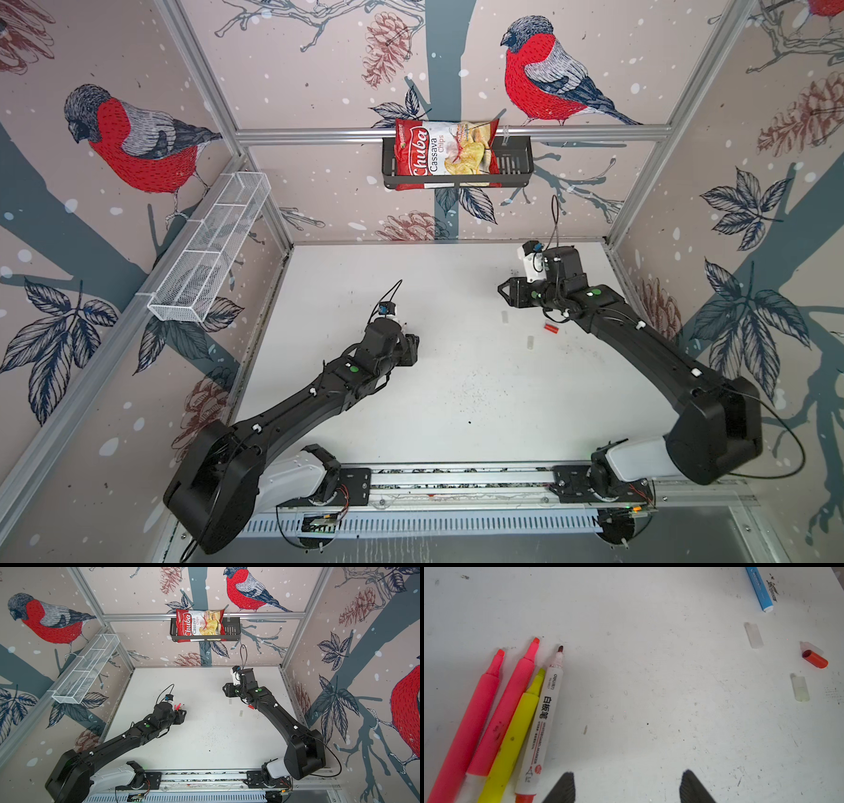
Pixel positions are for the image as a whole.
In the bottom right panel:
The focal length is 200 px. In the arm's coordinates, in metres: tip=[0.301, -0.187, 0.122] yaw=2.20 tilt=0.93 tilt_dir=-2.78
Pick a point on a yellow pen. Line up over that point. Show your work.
Yellow pen: at (510, 750)
Going straight down, the gripper lands at: (584, 771)
Gap right in the picture ≈ -0.063 m
Gap up in the picture ≈ 0.016 m
Picture right, in the arm's axes = (cos(yaw), sin(yaw)) = (cos(2.20), sin(2.20)) = (-0.589, 0.808)
Picture up, in the arm's axes = (-sin(yaw), cos(yaw)) = (-0.808, -0.589)
Move = gap right × picture right + gap up × picture up = -0.063 × (-0.589, 0.808) + 0.016 × (-0.808, -0.589) = (0.024, -0.060) m
New position = tip + move = (0.301, -0.187) + (0.024, -0.060) = (0.325, -0.247) m
Length of the move = √(0.024² + (-0.060)²) = 0.065 m
Lined up before moving (within 0.02 m)? 0.065 ≥ 0.02, so no
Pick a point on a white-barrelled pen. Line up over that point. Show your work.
White-barrelled pen: at (542, 725)
Going straight down, the gripper lands at: (584, 771)
Gap right in the picture ≈ -0.042 m
Gap up in the picture ≈ 0.034 m
Picture right, in the arm's axes = (cos(yaw), sin(yaw)) = (cos(2.20), sin(2.20)) = (-0.589, 0.808)
Picture up, in the arm's axes = (-sin(yaw), cos(yaw)) = (-0.808, -0.589)
Move = gap right × picture right + gap up × picture up = -0.042 × (-0.589, 0.808) + 0.034 × (-0.808, -0.589) = (-0.003, -0.054) m
New position = tip + move = (0.301, -0.187) + (-0.003, -0.054) = (0.298, -0.241) m
Length of the move = √((-0.003)² + (-0.054)²) = 0.054 m
Lined up before moving (within 0.02 m)? 0.054 ≥ 0.02, so no
